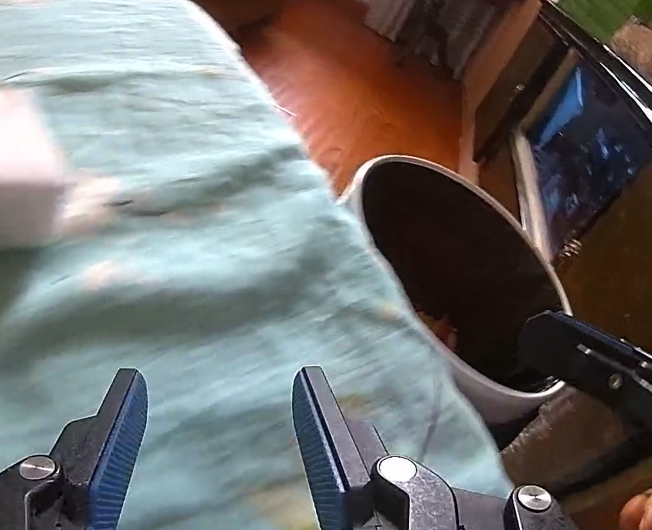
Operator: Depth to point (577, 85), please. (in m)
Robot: 0.915 m
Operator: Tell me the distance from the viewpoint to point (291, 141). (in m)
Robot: 0.259 m
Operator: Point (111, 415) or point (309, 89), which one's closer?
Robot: point (111, 415)
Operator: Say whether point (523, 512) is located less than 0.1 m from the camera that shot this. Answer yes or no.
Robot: yes
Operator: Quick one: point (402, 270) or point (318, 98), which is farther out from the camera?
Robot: point (318, 98)
